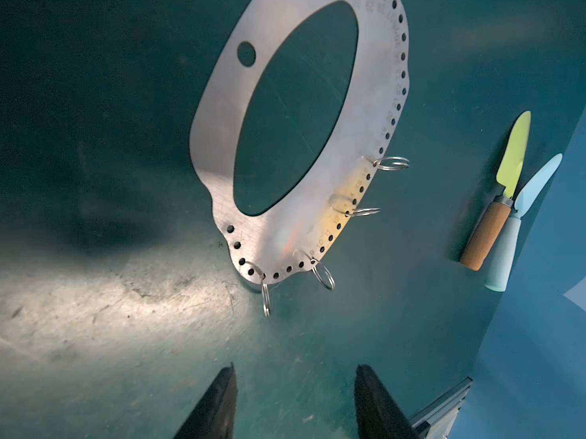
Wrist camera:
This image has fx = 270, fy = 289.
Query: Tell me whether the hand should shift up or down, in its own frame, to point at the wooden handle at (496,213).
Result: down
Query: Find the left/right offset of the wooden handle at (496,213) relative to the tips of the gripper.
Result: right: 23.9 centimetres
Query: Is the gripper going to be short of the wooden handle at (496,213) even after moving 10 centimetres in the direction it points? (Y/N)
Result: Y
